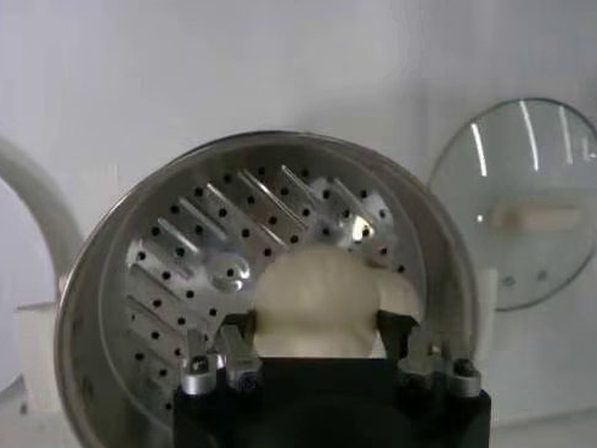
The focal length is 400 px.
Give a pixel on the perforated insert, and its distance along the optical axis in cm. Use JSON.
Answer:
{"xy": [179, 274], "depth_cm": 32.1}

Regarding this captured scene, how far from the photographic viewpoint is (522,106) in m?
0.506

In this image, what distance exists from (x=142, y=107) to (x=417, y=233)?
31.1 cm

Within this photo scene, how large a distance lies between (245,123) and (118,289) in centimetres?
23.0

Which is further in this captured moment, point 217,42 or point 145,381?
point 217,42

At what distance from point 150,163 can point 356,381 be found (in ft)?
1.188

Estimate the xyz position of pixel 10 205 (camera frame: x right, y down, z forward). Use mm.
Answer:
(-295, -19, 404)

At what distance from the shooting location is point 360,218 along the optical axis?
1.116 ft

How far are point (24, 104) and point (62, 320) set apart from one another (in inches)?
11.13

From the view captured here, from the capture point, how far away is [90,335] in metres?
0.283

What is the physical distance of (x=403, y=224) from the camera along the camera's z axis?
0.346 m

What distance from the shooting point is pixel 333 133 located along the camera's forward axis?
0.464 meters

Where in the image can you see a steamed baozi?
[316,302]

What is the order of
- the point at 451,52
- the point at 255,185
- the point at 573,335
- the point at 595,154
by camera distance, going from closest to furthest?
the point at 255,185
the point at 451,52
the point at 595,154
the point at 573,335

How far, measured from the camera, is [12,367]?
1.454ft

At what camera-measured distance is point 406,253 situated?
0.352m

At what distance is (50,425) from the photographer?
47.8 cm

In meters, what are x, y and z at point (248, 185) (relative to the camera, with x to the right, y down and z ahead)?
(-0.040, -0.030, 0.316)

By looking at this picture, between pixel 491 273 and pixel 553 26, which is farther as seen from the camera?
pixel 553 26
